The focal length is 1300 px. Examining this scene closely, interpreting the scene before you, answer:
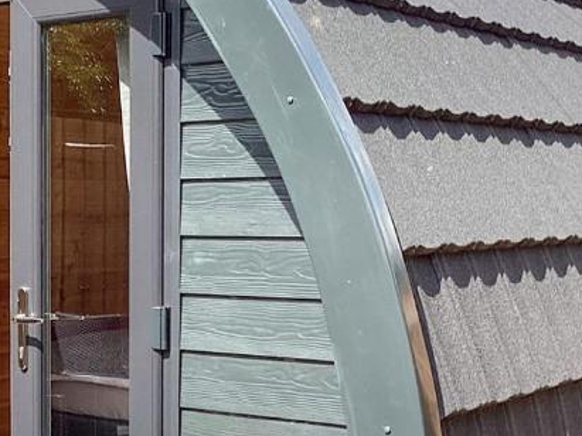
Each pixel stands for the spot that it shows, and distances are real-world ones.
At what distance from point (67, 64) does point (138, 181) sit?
460 mm

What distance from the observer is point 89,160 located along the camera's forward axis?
378 centimetres

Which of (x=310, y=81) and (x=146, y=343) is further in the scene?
(x=146, y=343)

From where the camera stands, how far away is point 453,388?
2.71m

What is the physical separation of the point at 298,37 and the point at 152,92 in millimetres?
946

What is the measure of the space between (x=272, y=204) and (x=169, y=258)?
1.17ft

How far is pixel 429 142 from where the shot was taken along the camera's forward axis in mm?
3025

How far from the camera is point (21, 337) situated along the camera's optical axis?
12.5 ft

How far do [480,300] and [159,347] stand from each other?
1016 mm

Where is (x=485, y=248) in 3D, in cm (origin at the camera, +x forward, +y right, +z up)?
(302, 44, -7)

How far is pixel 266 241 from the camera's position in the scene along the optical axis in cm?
344

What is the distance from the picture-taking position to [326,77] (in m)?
2.73

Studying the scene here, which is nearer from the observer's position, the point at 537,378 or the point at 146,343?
the point at 537,378

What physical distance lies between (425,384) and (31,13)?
1889mm

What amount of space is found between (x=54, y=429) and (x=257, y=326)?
800 millimetres

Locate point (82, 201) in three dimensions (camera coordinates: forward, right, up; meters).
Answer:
(3.79, -0.61, 0.05)

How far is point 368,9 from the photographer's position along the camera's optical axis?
3.19m

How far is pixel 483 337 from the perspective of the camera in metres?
2.91

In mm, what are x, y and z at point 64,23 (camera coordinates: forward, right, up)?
(3814, -668, 576)

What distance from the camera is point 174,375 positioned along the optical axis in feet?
11.7

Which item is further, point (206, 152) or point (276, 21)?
point (206, 152)
